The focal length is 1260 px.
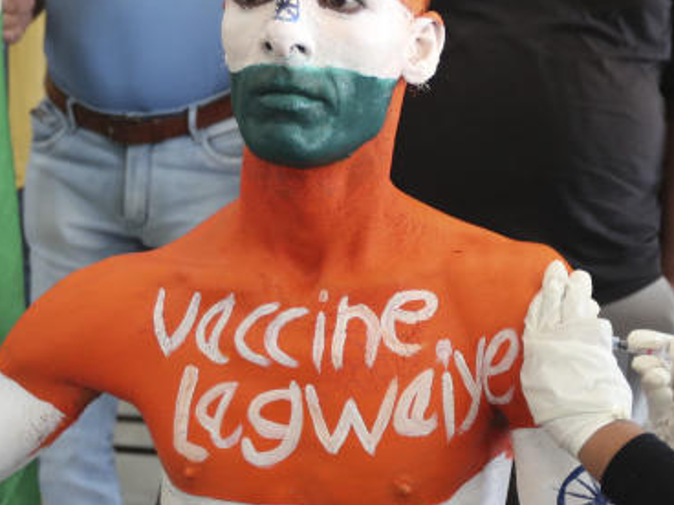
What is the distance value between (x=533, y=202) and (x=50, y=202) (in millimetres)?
731

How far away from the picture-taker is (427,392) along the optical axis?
109cm

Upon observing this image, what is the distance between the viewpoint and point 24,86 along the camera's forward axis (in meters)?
2.64

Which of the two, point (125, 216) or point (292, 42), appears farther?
point (125, 216)

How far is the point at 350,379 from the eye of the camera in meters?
1.10

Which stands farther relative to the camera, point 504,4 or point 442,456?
point 504,4

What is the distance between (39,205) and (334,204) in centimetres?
98

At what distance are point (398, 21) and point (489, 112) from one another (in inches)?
24.2

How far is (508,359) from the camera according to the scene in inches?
42.6

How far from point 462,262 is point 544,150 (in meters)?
0.64

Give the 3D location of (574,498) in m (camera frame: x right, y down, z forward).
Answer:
(0.20, 0.21, 1.06)

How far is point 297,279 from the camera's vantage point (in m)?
1.14

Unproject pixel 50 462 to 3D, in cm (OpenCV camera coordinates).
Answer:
(-45, 33, 205)

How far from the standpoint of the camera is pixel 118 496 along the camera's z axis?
2126mm

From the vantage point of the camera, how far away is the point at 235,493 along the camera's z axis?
1.11 meters

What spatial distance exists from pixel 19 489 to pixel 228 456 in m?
0.76

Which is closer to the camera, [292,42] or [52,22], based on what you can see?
[292,42]

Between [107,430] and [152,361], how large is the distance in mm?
1008

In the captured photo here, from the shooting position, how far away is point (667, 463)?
910mm

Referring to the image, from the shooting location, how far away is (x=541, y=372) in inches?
39.7

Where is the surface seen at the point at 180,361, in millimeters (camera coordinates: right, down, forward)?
(-138, 98, 1148)
